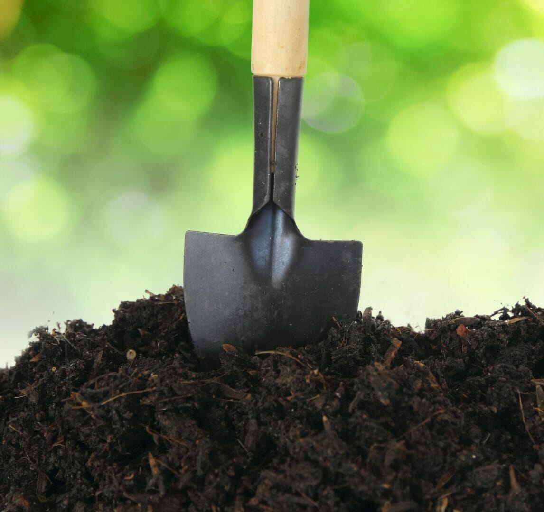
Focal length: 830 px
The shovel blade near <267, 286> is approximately 0.083 m in width.
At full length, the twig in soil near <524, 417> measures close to 0.024 m.
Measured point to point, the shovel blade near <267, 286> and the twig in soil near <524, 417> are 0.128 m apart.
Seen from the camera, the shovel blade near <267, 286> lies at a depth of 0.389 m.
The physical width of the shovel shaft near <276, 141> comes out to 0.019 m.
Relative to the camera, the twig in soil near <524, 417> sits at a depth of 0.336 m.
